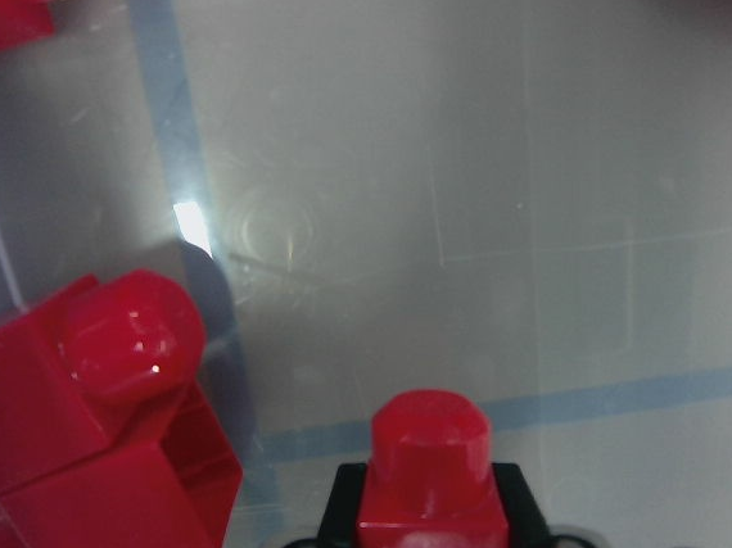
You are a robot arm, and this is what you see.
> the camera and the spot at pixel <249, 442> more than 20 inches apart? Yes or no?
No
> distance camera the spot at pixel <705, 57>
Give it in inches.
5.6 inches
> Depth to the spot at pixel <305, 462>, please. Give it in inches.
6.6 inches
> What's the camera's distance to the spot at pixel <480, 91>? Give it in inches.
5.6 inches
> i need the depth for the spot at pixel <111, 457>
Give it in inches.
4.7 inches
> Along the viewing direction, how far away is the spot at pixel <538, 297>? Give it in inches.
6.2 inches
> what is distance of the spot at pixel <681, 209> to the camera
Give it in inches.
6.0 inches
> What's the as-the-crow-flies distance from the spot at pixel <480, 91> to the spot at pixel <305, 462>? Give it in inches.
4.3 inches
